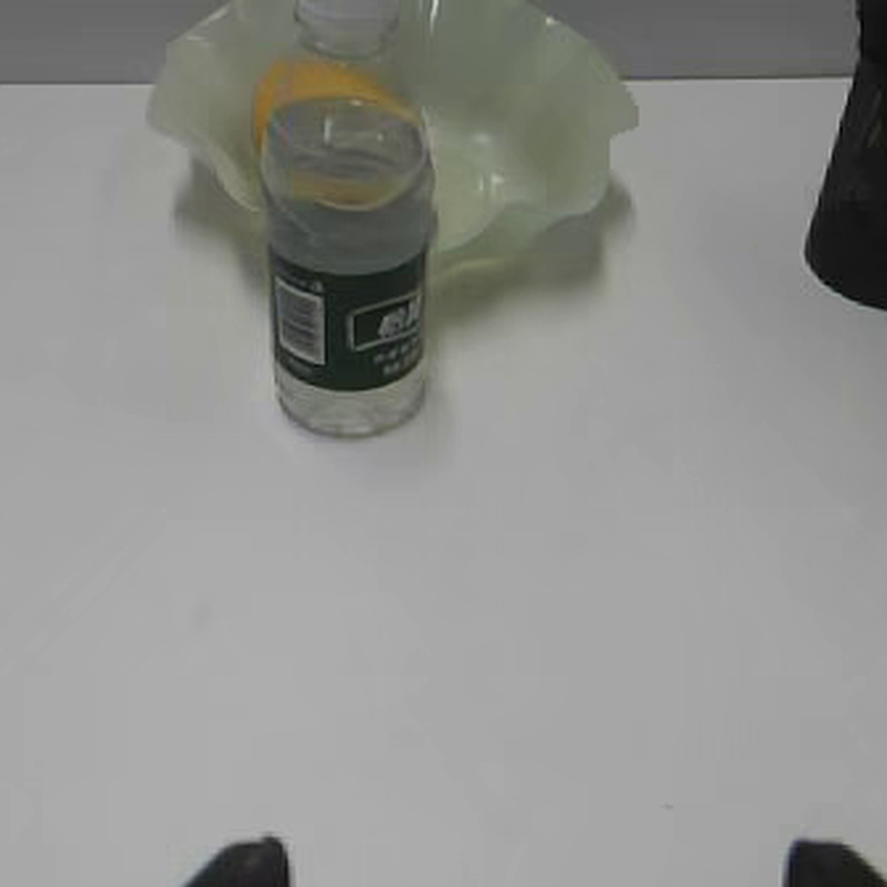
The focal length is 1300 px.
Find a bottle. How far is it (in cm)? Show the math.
Pixel: (349, 172)
Edge pixels: (270, 221), (433, 212)
Apparent size = sqrt((433 - 270)^2 + (221 - 212)^2) = 163 px
Actual size ≈ 5.7 cm
Depth = focal length * actual size / apparent size = 1300 * 5.7 / 163 = 45.5 cm
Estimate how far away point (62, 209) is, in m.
0.590
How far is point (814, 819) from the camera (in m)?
0.405
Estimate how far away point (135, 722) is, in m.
0.410
